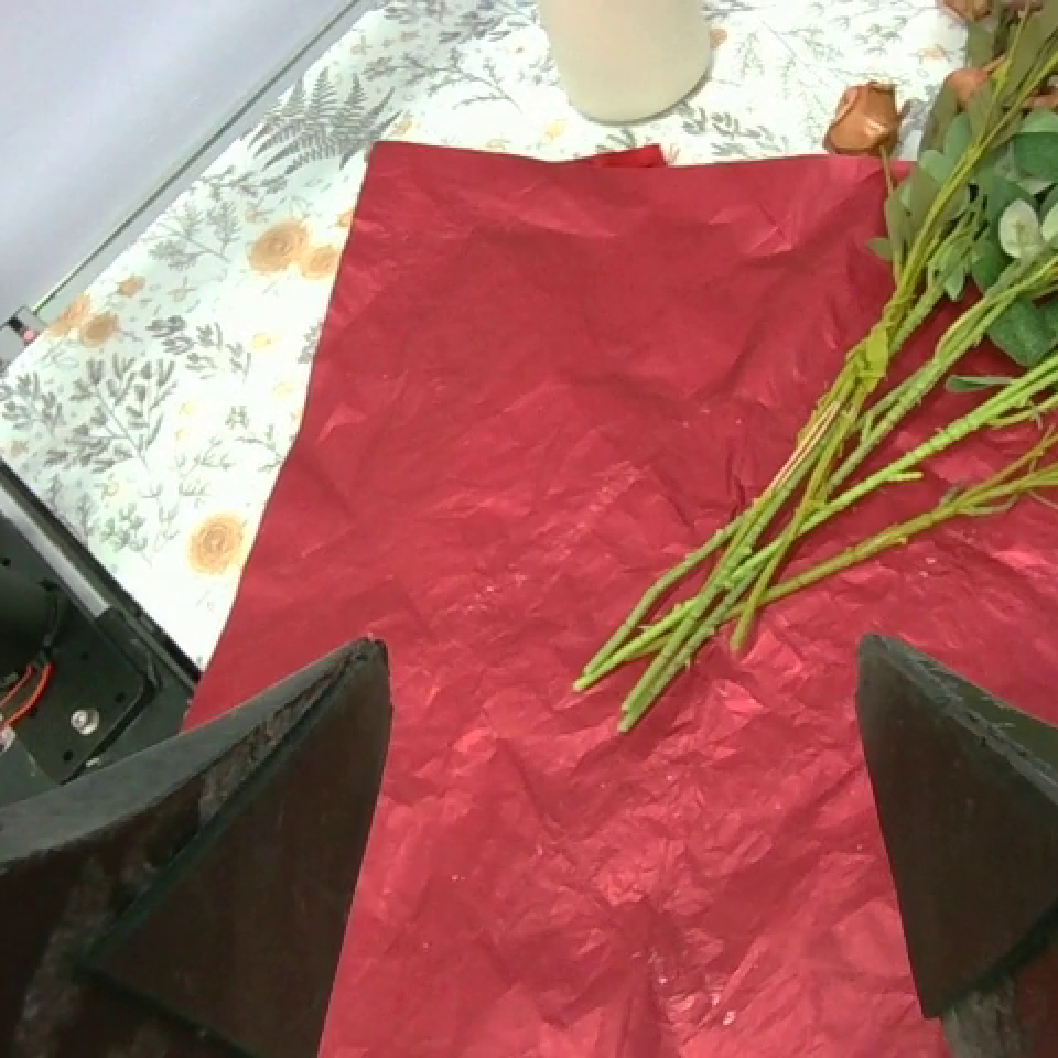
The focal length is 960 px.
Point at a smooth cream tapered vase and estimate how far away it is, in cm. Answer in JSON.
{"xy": [627, 42], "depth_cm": 55.3}
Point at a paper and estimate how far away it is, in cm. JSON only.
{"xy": [627, 902], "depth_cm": 41.2}
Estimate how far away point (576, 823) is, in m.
0.432
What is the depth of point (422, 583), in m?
0.505
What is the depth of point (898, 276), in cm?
48.4
